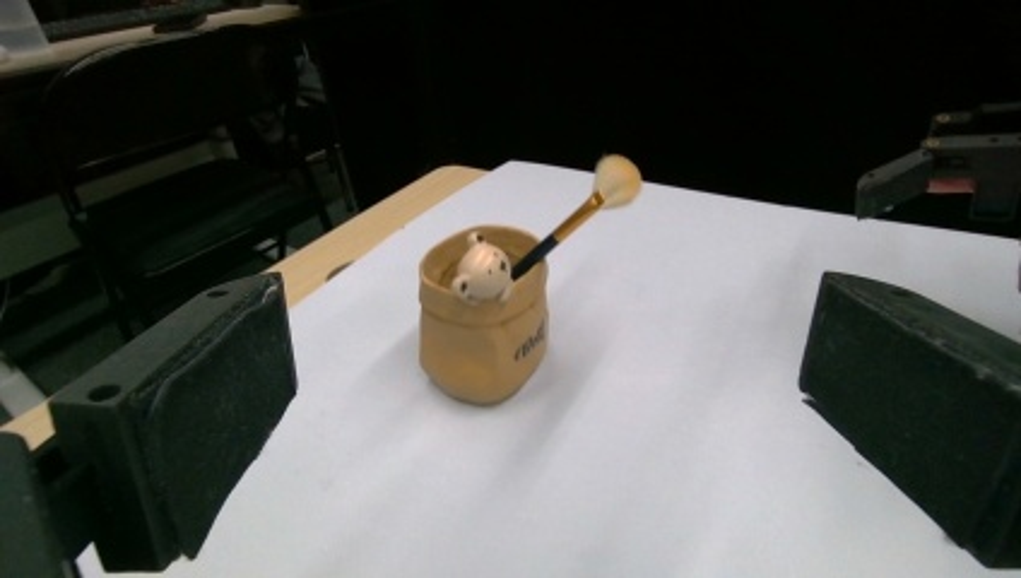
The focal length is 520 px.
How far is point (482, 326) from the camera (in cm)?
27.8
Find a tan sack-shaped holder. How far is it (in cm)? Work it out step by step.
Pixel: (482, 338)
Opposite edges: (422, 315), (547, 315)
Size in pixels = 547 − 422 = 125 px
Real size ≈ 7.3 cm
Distance from the camera = focal length × real size / size in pixels = 520 × 7.3 / 125 = 30.4 cm
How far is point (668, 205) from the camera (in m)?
0.508
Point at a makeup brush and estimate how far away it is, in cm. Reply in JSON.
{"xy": [617, 177], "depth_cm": 25.4}
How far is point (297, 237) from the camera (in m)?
1.767
